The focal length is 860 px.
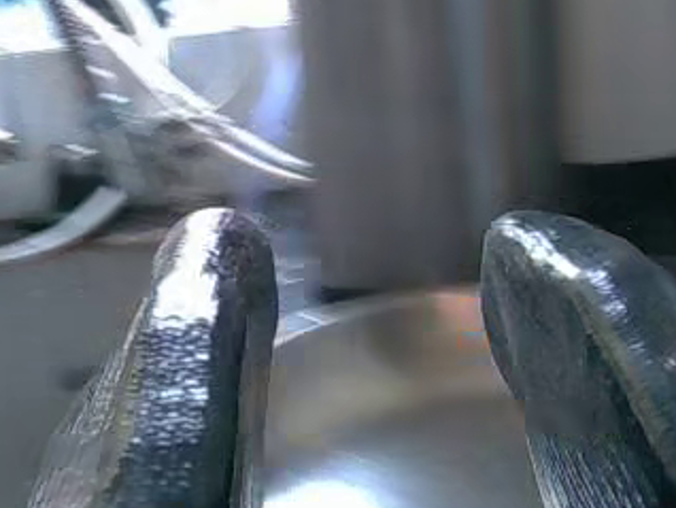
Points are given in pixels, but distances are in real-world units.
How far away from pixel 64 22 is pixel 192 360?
0.417 meters

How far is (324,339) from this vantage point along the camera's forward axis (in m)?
0.288

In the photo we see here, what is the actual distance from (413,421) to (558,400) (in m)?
0.193

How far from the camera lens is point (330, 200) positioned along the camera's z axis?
14.87 inches

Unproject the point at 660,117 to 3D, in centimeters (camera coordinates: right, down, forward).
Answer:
(17.8, -7.6, 47.9)

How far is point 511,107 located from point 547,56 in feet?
0.117

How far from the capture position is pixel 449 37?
33.9cm

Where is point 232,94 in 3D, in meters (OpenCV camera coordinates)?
(-0.075, -0.111, 0.586)

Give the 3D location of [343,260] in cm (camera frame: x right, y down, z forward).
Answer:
(0.1, 0.3, 38.1)

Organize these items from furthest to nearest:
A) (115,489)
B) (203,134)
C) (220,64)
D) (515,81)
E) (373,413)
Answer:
(220,64), (203,134), (515,81), (373,413), (115,489)

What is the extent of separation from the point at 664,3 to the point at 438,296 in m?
0.274

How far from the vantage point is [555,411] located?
8.4 centimetres

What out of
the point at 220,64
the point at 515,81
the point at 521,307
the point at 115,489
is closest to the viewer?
the point at 115,489

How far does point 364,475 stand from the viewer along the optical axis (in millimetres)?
253

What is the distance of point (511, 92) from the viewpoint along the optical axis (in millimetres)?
350

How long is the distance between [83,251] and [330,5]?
0.983 ft

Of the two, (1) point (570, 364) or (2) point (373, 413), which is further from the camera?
(2) point (373, 413)

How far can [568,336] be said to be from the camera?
77 mm

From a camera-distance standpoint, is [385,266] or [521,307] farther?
[385,266]

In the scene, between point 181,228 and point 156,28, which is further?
point 156,28

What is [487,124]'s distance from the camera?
13.73 inches

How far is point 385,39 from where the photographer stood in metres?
0.345

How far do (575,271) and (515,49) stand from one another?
0.285 metres
